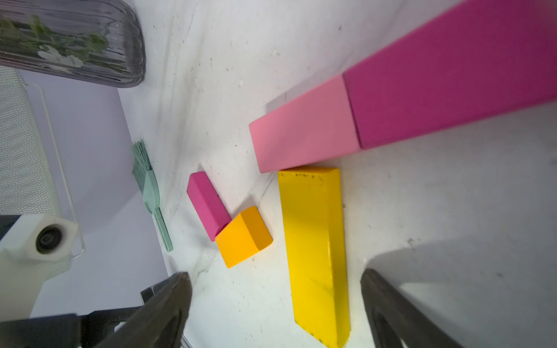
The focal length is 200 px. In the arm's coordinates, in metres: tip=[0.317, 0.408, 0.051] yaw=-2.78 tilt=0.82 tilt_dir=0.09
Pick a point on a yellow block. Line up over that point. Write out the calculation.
Yellow block: pixel (313, 246)
Spot straight below the gripper: (300, 262)
Offset right in the image ≈ 0.008 m
Offset up in the image ≈ 0.013 m
Image right, in the arm's axes = (cos(yaw), sin(yaw)) = (cos(-2.78), sin(-2.78)) = (-0.935, -0.354)
Image up, in the arm's axes = (-sin(yaw), cos(yaw)) = (0.354, -0.935)
Move = offset right × image right + offset up × image up = 0.008 × (-0.935, -0.354) + 0.013 × (0.354, -0.935) = (-0.003, -0.015) m
New position = tip + move = (0.317, 0.408) + (-0.003, -0.015) = (0.314, 0.393) m
Length of the move = √((-0.003)² + (-0.015)²) = 0.015 m
Lined up before moving (within 0.02 m)? 0.015 < 0.02, so yes
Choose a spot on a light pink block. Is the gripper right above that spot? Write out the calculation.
Light pink block: pixel (304, 130)
Spot straight below the gripper: (300, 262)
Offset right in the image ≈ 0.001 m
Offset up in the image ≈ 0.067 m
Image right, in the arm's axes = (cos(yaw), sin(yaw)) = (cos(-2.78), sin(-2.78)) = (-0.935, -0.354)
Image up, in the arm's axes = (-sin(yaw), cos(yaw)) = (0.354, -0.935)
Move = offset right × image right + offset up × image up = 0.001 × (-0.935, -0.354) + 0.067 × (0.354, -0.935) = (0.023, -0.063) m
New position = tip + move = (0.317, 0.408) + (0.023, -0.063) = (0.340, 0.345) m
Length of the move = √(0.023² + (-0.063)²) = 0.067 m
Lined up (within 0.02 m)? 0.067 ≥ 0.02, so no
